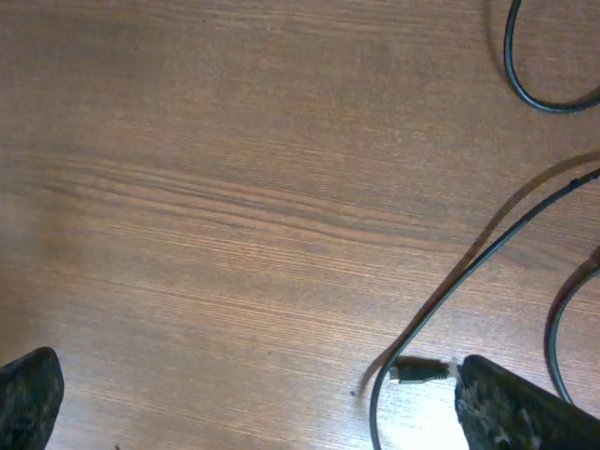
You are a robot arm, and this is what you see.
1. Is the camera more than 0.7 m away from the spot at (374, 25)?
no
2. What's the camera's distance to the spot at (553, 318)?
It's 34.4 cm away.
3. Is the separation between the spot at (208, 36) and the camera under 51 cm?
yes
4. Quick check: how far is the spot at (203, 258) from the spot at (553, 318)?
Roughly 29.0 cm.
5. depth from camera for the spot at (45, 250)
Somewhere near 34.6 cm.
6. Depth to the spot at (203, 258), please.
34.6 cm from the camera.
